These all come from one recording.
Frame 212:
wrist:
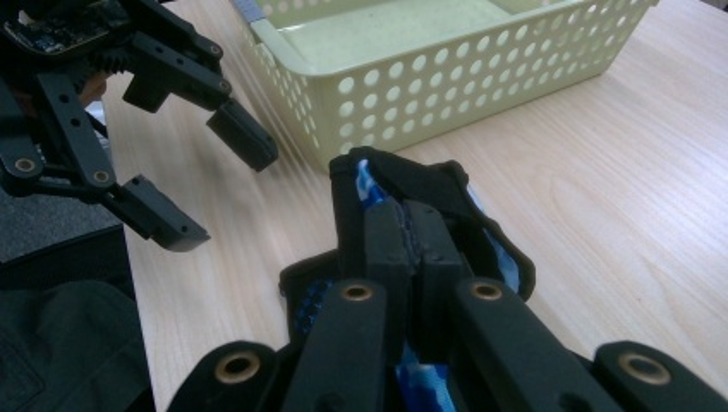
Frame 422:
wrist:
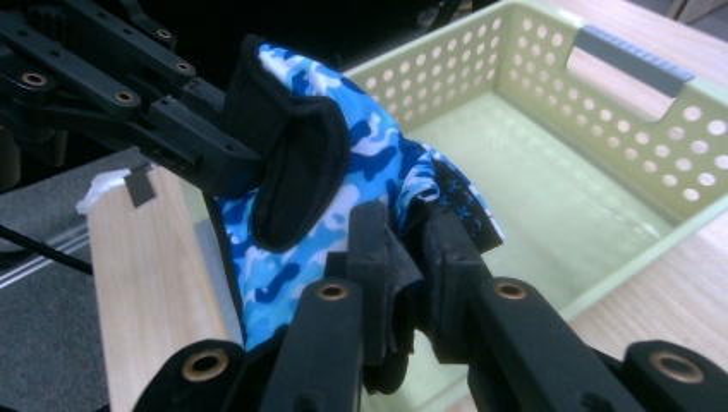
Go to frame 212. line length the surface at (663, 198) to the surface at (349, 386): 0.273 meters
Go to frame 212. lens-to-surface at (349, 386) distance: 0.049 meters
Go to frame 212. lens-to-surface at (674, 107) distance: 0.293 meters
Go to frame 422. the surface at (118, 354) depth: 0.255 meters
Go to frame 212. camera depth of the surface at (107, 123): 0.275 meters
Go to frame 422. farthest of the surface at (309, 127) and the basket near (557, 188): the basket near (557, 188)
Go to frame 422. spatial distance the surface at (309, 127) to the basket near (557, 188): 0.243 meters
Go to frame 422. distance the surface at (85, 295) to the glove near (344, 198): 1.229 meters
